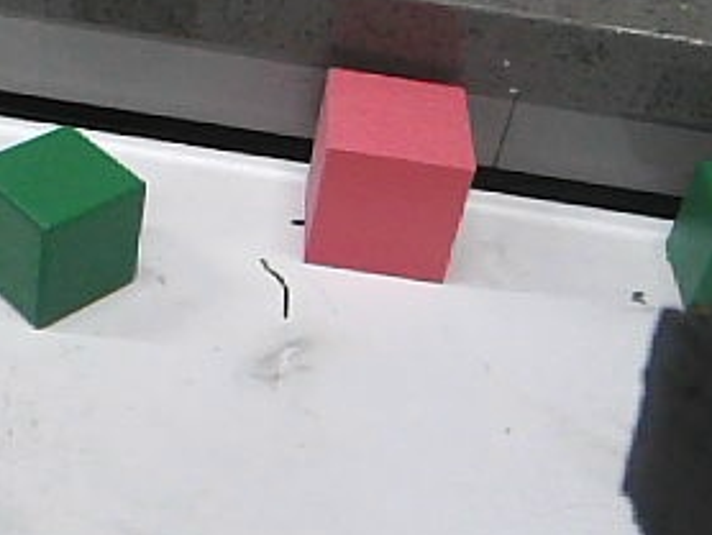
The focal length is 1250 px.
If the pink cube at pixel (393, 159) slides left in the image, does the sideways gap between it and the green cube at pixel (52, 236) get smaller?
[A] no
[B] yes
[B] yes

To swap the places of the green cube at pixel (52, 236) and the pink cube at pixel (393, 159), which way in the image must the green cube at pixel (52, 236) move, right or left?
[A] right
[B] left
[A] right

